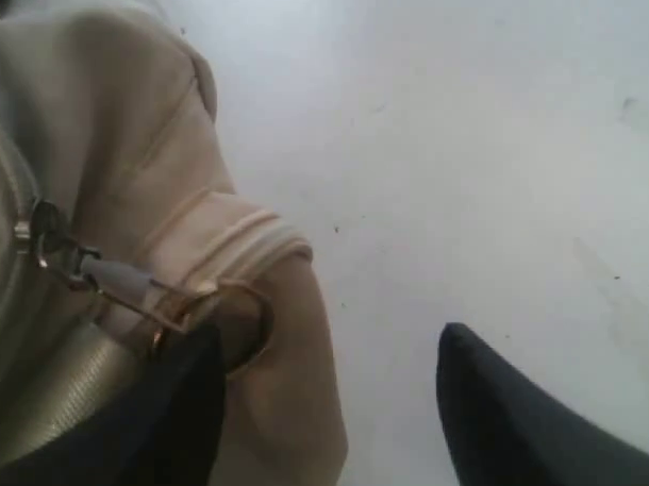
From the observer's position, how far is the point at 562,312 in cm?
22.8

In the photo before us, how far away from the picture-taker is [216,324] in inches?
4.77

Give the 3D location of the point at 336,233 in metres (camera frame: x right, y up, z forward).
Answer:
(0.006, 0.005, 0.256)

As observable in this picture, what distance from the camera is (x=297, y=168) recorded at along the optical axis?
0.276m

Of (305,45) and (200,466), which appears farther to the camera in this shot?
(305,45)

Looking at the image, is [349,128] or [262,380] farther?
[349,128]

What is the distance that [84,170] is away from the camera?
0.121 metres

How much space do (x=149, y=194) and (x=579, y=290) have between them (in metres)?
0.188

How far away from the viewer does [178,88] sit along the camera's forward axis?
0.138 metres

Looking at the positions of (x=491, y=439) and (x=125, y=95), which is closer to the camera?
(x=491, y=439)

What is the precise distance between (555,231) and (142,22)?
0.198 m

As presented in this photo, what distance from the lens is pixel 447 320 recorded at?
230 mm

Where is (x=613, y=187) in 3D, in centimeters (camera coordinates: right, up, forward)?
(13.9, 2.7, 25.4)

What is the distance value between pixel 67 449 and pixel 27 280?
0.045m

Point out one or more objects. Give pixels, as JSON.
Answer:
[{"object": "metal zipper pull ring", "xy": [234, 309]}]

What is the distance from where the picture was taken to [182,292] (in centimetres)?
11.8

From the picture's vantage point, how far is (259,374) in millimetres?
134
